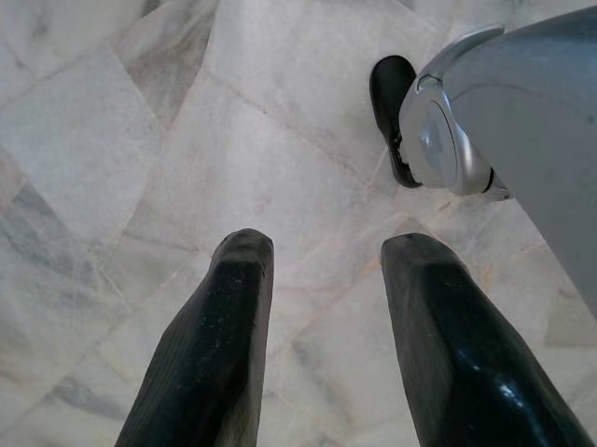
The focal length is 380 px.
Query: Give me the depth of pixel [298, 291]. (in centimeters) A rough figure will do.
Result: 69 cm
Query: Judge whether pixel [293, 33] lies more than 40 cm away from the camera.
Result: Yep
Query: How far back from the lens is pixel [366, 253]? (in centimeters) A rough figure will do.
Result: 65 cm
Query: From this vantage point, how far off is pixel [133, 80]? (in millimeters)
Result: 620 mm
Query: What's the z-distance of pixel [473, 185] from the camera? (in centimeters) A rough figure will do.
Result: 25 cm
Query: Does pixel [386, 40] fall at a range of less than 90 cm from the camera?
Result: Yep
